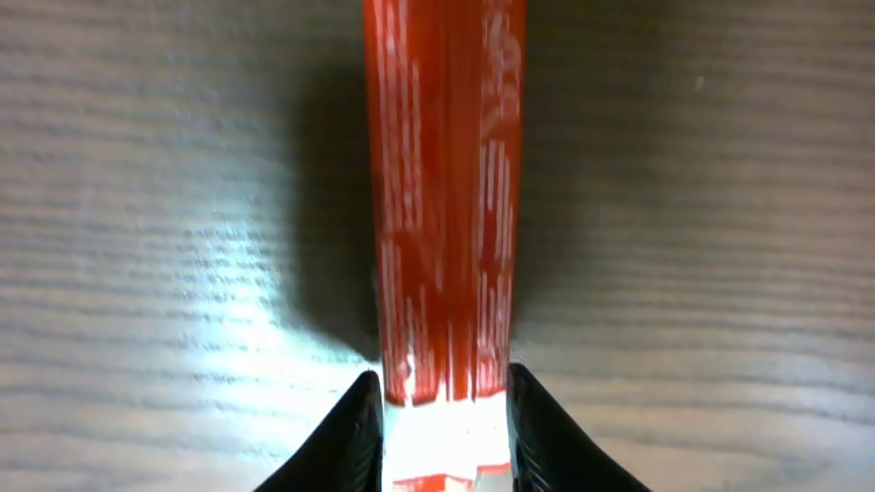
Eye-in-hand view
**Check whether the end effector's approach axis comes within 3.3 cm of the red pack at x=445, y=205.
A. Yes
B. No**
B

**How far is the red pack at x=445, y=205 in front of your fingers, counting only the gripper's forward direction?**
0.5 cm

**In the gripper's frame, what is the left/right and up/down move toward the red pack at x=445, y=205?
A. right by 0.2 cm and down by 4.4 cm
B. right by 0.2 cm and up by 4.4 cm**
B

